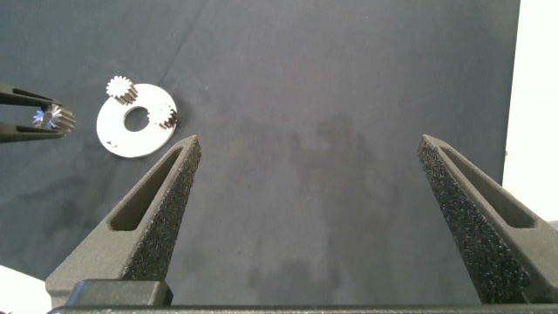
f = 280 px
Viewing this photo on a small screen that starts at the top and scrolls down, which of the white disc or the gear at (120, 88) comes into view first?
the gear

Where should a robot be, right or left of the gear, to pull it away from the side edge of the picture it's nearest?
right

